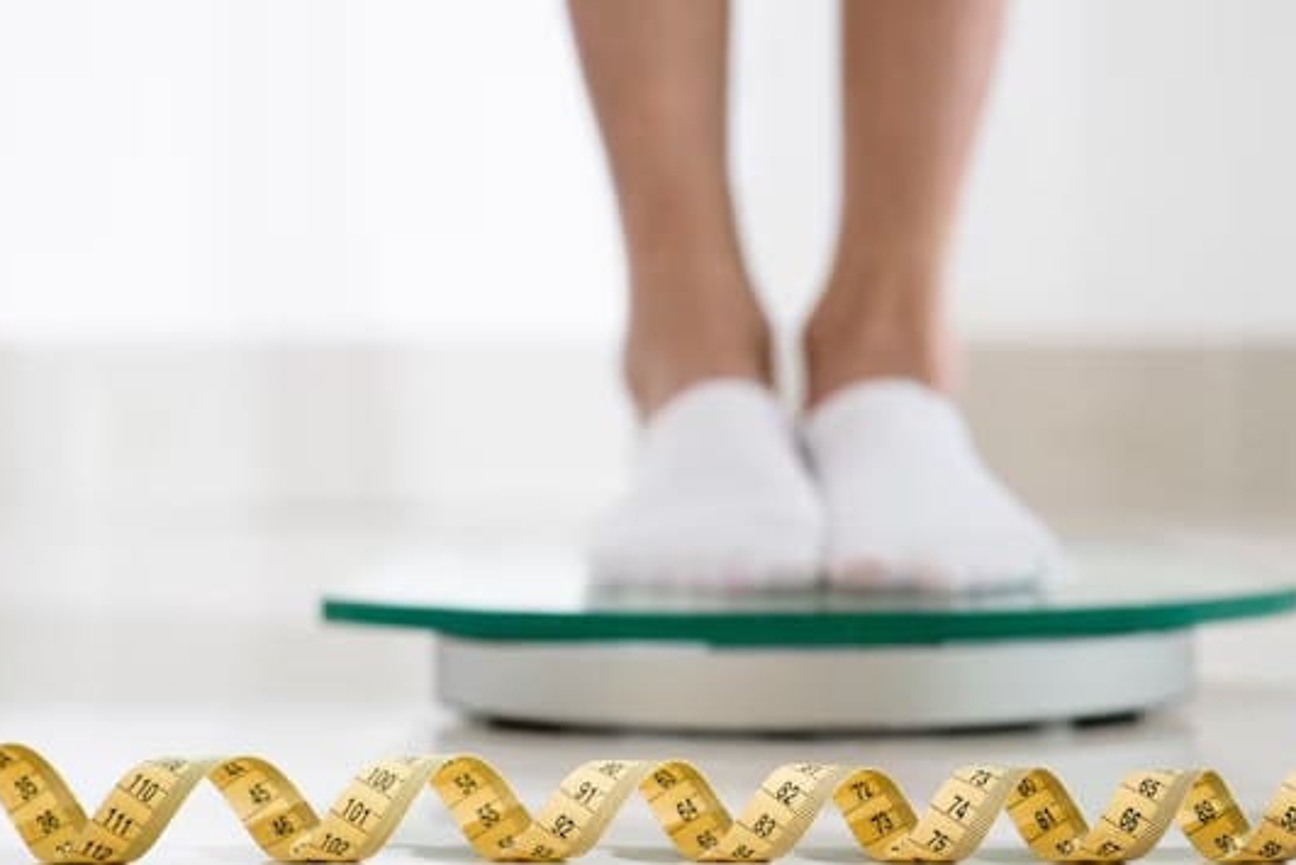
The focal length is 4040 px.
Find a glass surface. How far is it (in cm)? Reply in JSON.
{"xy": [800, 612], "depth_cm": 132.1}
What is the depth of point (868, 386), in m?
1.441
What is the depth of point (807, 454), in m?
1.452
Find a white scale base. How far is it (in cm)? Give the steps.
Position in the image: (817, 681)
Endpoints: (437, 688), (1190, 681)
Apparent size = sqrt((1190 - 437)^2 + (688 - 681)^2) = 753 px
True size: about 25.1 cm
Depth = focal length * true size / apparent size = 4040 * 25.1 / 753 = 134.7 cm
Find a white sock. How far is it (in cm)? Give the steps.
Position in the image: (917, 495)
Endpoints: (812, 413), (1036, 583)
Apparent size = sqrt((1036 - 812)^2 + (583 - 413)^2) = 281 px
True size: about 9.8 cm
Depth = focal length * true size / apparent size = 4040 * 9.8 / 281 = 140.9 cm
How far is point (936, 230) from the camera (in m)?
1.474
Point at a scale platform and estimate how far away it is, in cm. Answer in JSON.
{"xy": [807, 642], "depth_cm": 132.5}
